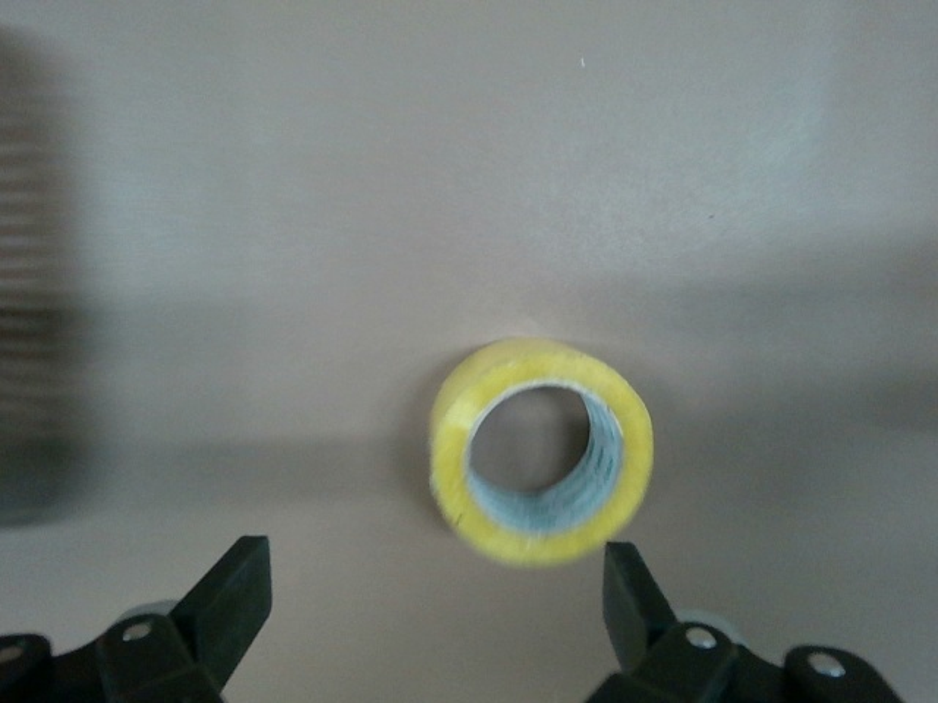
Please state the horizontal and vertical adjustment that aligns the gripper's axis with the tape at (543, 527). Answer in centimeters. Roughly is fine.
Move 5 cm to the right and 3 cm down.
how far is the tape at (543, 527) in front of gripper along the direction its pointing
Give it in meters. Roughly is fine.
0.12 m ahead.
